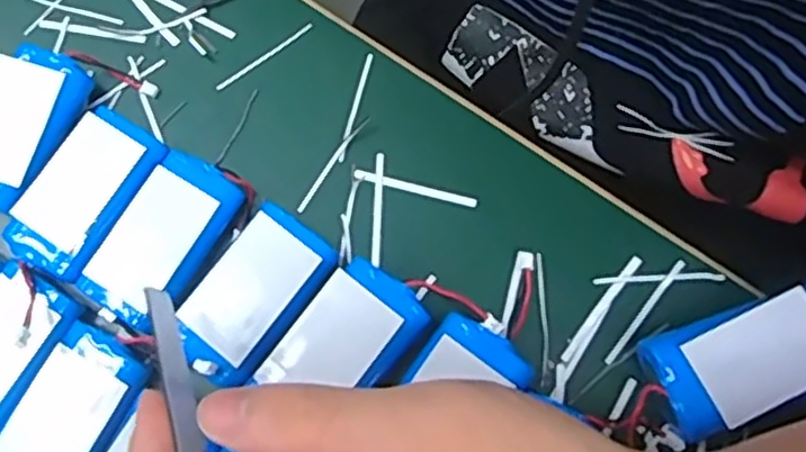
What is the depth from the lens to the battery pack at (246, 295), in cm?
28.9
